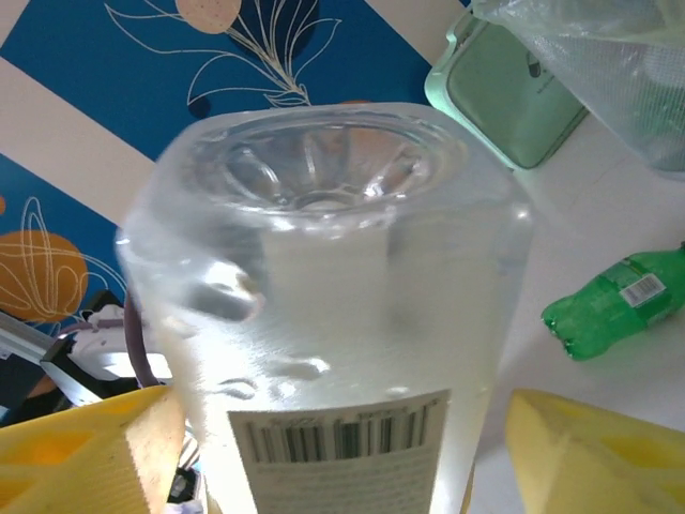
does the gripper need to shift left to line up with the green bottle at pixel (621, 305)
(yes/no)
Answer:
No.
Is the green bottle at pixel (621, 305) still farther away than 45 centimeters along the line the tool tip is pointing? (yes/no)
Answer:
No.
